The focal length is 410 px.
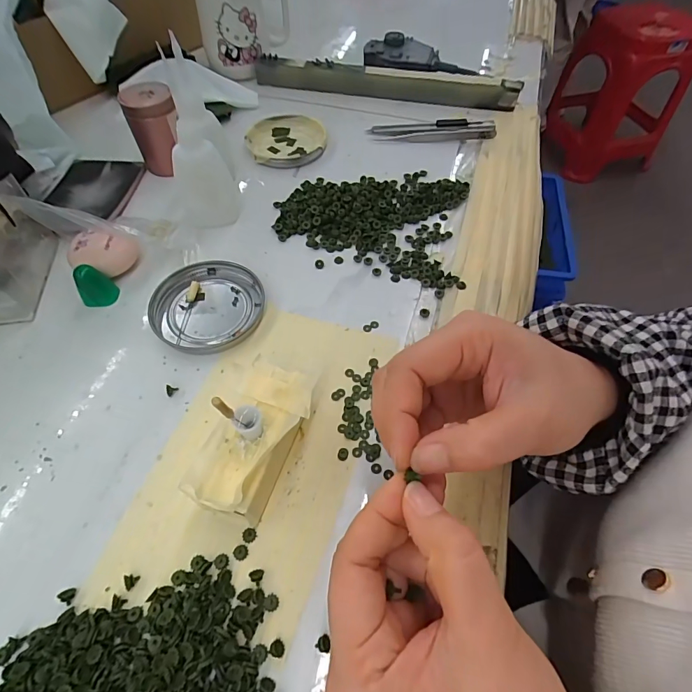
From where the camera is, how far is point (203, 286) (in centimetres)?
31.0

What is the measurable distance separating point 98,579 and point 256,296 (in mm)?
192

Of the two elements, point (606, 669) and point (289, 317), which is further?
point (289, 317)

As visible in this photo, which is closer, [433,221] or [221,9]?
[433,221]

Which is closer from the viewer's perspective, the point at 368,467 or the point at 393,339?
the point at 368,467

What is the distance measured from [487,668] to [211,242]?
317mm

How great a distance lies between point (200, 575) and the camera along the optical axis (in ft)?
0.661

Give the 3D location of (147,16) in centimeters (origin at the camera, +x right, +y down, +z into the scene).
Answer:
(-22.7, -37.5, 46.3)

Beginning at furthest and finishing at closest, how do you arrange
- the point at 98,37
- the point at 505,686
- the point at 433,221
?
1. the point at 98,37
2. the point at 433,221
3. the point at 505,686

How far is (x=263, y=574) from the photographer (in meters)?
0.205

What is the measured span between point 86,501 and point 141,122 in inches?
12.00

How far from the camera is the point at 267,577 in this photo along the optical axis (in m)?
0.205

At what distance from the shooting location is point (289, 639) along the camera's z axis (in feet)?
0.625

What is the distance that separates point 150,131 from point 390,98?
26.5 centimetres

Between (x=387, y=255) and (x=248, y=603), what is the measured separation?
0.250 m

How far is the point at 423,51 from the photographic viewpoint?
1.584 ft

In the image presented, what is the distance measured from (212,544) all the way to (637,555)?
0.211 meters

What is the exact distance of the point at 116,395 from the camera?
0.854ft

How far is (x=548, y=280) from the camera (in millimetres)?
865

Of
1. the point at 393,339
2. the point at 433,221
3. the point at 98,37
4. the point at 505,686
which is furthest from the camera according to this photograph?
the point at 98,37

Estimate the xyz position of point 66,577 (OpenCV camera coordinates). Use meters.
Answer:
(-0.140, 0.116, 0.205)

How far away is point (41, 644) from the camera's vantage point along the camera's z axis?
18.3 cm

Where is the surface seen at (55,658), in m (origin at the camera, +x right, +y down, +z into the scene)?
(-0.128, 0.138, 0.179)
